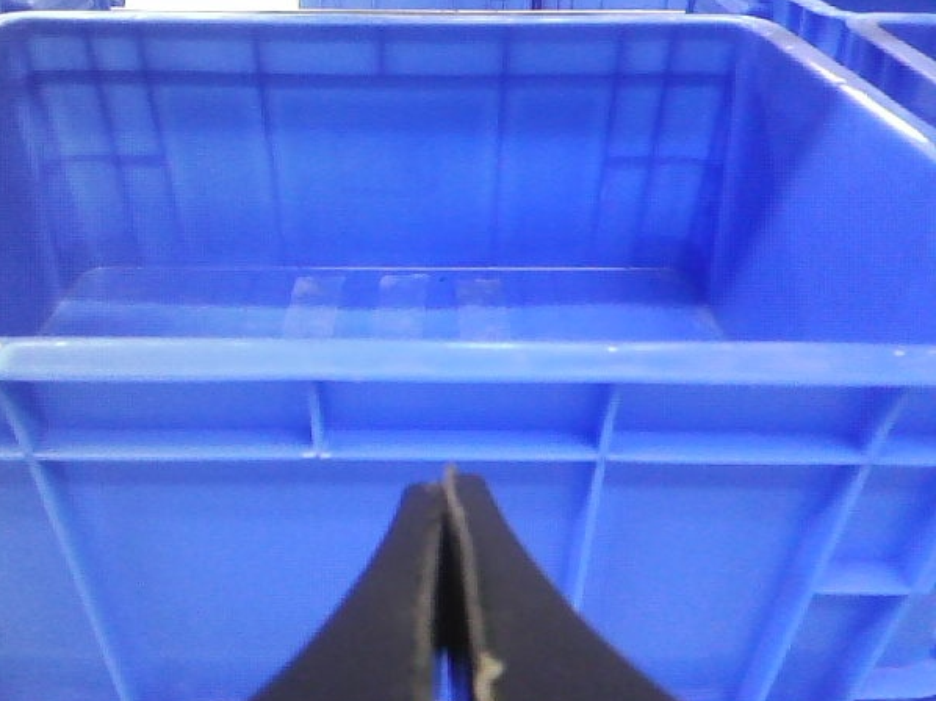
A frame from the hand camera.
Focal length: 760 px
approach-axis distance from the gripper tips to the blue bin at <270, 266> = 363 mm
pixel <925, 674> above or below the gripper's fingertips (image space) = Below
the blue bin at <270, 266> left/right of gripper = Left
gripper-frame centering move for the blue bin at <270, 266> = Left 102 mm, down 61 mm
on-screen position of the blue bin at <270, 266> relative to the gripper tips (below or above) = Above
